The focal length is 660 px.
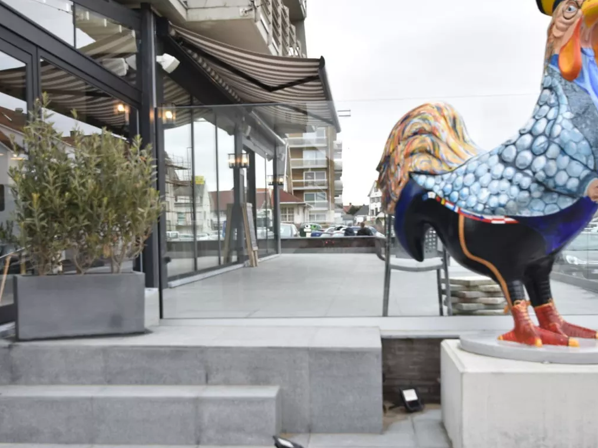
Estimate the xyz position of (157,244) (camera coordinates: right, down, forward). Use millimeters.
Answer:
(-1608, 236, 7410)

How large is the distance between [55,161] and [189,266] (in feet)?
8.02

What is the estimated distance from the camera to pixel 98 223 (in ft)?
17.5

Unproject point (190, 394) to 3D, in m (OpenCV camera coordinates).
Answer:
(-0.79, 1.23, 4.67)

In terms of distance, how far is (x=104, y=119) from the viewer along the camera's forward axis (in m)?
8.40

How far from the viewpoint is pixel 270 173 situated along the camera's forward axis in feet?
33.0

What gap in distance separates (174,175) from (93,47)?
1.87 metres

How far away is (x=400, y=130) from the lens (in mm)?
5458

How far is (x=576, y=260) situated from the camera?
6157mm

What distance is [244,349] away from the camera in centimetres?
494

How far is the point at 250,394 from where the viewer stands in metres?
4.64

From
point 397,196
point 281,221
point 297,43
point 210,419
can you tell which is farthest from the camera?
point 297,43

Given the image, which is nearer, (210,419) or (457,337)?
(210,419)

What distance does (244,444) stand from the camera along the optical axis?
179 inches

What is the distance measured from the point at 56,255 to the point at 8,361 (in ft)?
3.01

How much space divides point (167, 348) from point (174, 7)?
5.83 m

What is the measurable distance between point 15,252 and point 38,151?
925 millimetres

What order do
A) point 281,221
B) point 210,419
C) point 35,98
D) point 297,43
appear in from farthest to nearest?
point 297,43
point 281,221
point 35,98
point 210,419

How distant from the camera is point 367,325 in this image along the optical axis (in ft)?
19.8

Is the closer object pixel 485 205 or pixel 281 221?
pixel 485 205

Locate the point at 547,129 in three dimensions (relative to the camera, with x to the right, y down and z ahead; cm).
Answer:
(167, -63, 451)

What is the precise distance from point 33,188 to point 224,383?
217 centimetres
